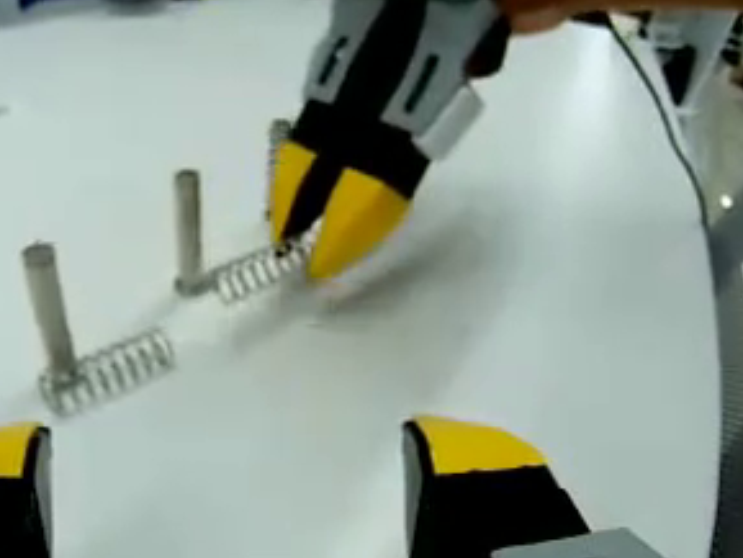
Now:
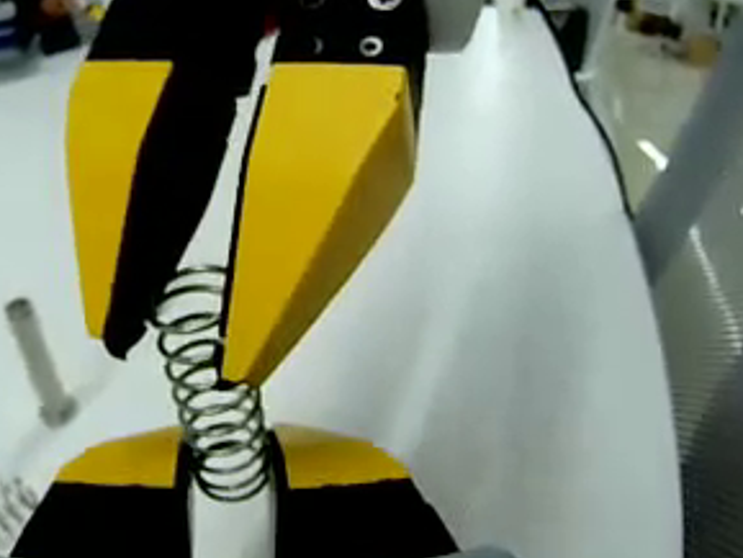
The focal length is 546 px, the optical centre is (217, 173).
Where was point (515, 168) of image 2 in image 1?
[611, 170]
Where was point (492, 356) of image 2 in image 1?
[574, 309]
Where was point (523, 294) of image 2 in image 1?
[605, 268]
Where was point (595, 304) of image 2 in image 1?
[665, 291]
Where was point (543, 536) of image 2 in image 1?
[603, 459]
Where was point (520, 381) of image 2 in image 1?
[596, 334]
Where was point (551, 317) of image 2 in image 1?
[627, 292]
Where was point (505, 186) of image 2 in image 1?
[600, 182]
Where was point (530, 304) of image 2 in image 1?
[611, 278]
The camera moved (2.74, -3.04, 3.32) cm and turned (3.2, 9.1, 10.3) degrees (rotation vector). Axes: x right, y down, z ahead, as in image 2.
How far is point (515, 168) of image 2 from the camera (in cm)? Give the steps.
In image 1: (611, 170)
Lens distortion: too large to triangulate
Estimated depth ≈ 38.8 cm
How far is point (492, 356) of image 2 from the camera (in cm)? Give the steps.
In image 1: (574, 309)
Lens distortion: too large to triangulate
Estimated depth ≈ 21.0 cm
